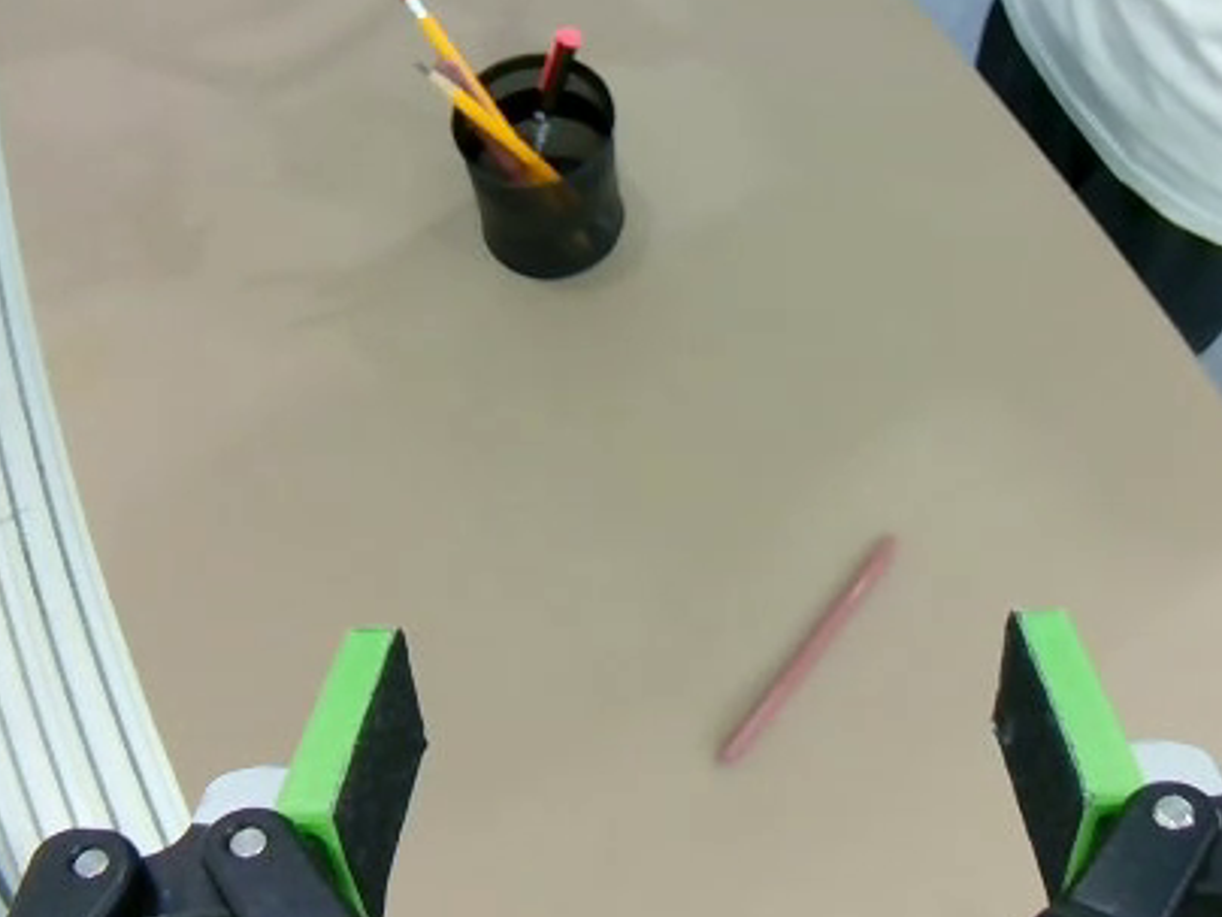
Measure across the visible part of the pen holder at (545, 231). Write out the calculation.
Real size: about 12.0 cm
Edge pixels: (527, 55), (546, 275)
Size in pixels = sqrt((546 - 527)^2 + (275 - 55)^2) = 221 px
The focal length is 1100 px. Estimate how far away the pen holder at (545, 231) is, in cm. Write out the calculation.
Distance = focal length * real size / size in pixels = 1100 * 12.0 / 221 = 59.7 cm
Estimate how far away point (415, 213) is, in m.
0.628
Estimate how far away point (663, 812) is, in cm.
49.1
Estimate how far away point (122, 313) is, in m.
0.599
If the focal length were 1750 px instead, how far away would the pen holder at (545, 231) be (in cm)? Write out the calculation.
Distance = focal length * real size / size in pixels = 1750 * 12.0 / 221 = 95.0 cm
